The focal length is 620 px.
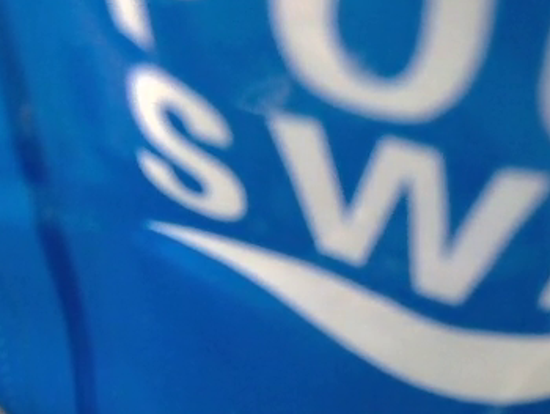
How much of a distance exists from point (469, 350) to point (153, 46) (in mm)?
34

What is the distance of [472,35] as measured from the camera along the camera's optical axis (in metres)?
0.041

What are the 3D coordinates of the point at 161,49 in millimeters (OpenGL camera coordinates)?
(-8, 10, -43)

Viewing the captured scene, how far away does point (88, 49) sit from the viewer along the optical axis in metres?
0.043

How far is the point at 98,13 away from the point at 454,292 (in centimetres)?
3.3

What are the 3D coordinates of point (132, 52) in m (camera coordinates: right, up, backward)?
(-0.010, 0.010, -0.043)

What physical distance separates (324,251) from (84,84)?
0.82 inches

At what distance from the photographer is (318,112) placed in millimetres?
43

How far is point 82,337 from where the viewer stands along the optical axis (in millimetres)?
53

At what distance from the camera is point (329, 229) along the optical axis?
4.6cm

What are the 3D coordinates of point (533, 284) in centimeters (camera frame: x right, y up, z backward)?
(2.1, -0.6, -4.8)

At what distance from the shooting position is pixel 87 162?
0.046 m

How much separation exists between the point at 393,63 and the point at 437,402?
0.096 feet

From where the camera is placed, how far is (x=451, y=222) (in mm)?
46

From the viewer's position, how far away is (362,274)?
0.047 m

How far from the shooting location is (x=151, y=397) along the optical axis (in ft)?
0.179
